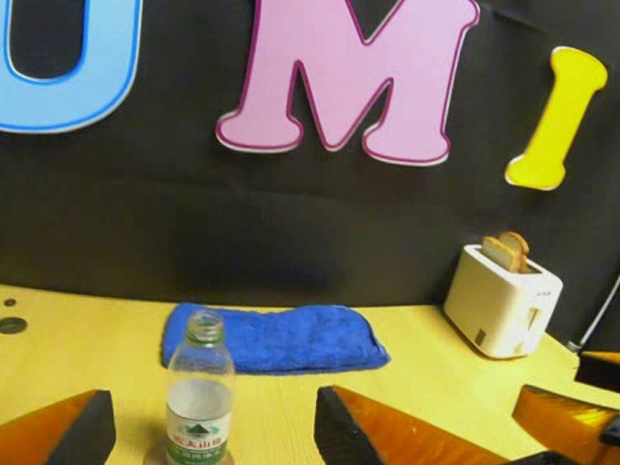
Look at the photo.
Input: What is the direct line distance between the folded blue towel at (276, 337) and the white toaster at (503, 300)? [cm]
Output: 32.4 cm
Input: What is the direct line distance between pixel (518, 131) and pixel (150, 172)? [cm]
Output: 53.2 cm
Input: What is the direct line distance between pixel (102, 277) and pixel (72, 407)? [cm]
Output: 45.8 cm
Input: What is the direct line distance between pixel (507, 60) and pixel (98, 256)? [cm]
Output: 64.9 cm
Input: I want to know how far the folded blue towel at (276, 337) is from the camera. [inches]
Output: 22.6 in
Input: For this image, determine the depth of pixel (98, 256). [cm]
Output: 50.3 cm
